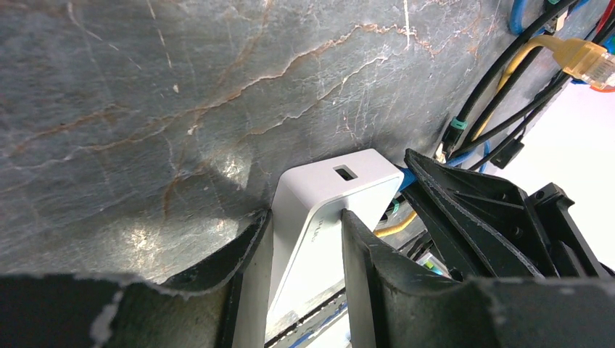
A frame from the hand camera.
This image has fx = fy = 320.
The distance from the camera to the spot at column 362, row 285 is eight centimetres.
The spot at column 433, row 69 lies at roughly seventeen centimetres from the camera.
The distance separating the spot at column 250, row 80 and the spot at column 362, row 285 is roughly seven centimetres.
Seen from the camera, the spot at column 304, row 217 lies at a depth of thirteen centimetres.
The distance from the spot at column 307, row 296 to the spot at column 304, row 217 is nine centimetres.
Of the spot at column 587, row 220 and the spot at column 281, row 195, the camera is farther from the spot at column 587, row 220.
